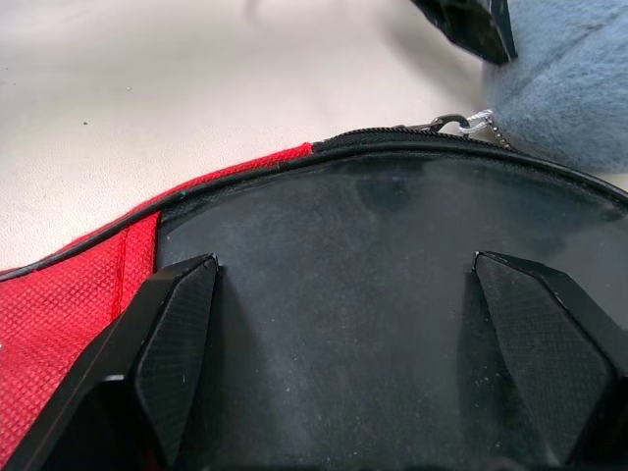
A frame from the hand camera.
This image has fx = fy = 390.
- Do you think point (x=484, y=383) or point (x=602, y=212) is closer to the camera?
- Point (x=484, y=383).
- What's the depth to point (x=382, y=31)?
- ~0.184 m.
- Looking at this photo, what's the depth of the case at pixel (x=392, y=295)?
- ~0.104 m.
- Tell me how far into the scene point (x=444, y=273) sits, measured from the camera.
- ~0.107 m.
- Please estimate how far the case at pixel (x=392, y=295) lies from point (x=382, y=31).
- ~0.139 m.
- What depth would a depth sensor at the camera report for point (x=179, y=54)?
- ~0.169 m.
